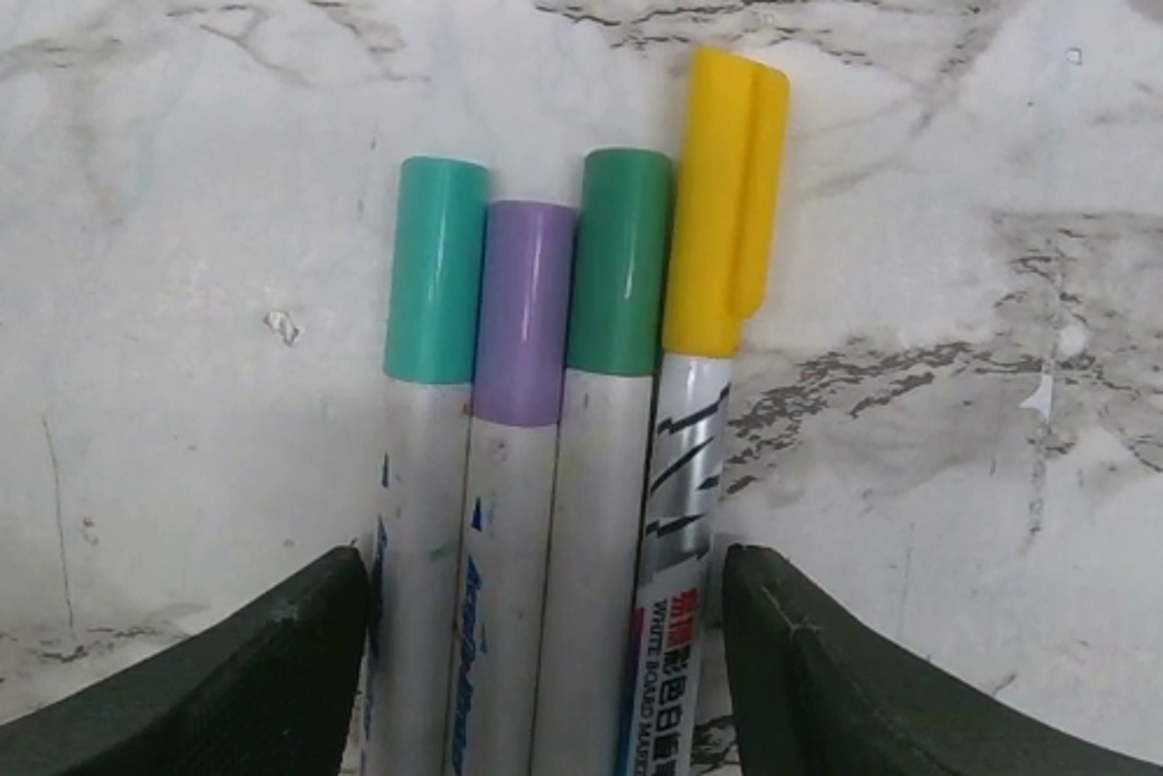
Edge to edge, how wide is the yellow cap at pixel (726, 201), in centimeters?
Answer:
1.4 cm
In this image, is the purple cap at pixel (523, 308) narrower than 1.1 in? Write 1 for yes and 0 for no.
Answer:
1
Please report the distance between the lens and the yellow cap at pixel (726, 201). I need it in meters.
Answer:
0.134 m
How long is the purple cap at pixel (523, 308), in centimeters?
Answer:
3.1 cm
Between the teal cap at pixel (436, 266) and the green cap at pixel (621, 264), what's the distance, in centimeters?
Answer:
2.5 cm
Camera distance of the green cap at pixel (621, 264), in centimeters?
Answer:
13.7 cm
